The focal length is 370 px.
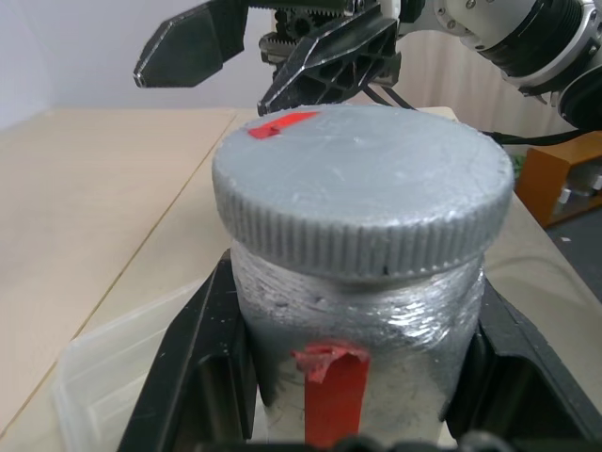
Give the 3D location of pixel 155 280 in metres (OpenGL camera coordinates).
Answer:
(-0.121, -0.044, -0.307)

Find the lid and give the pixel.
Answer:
(363,187)

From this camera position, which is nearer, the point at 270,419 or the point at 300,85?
the point at 270,419

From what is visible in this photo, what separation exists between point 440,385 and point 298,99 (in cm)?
8.6

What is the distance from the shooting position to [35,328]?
272 millimetres

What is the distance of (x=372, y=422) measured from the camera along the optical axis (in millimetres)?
65

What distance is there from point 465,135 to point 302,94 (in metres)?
0.059

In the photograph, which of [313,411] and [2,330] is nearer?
[313,411]

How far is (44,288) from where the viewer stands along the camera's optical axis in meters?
0.307

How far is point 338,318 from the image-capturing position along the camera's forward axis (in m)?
0.055

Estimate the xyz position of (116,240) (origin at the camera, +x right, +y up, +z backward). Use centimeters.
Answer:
(-17.8, -1.3, -35.4)

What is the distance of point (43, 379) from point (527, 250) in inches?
14.66

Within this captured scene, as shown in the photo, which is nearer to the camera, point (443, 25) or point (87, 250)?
point (443, 25)

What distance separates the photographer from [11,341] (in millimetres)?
262

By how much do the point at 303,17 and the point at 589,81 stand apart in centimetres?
21.3

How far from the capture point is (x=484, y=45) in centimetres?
23.5

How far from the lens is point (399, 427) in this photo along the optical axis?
0.066 metres

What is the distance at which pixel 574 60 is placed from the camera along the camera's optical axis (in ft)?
0.772
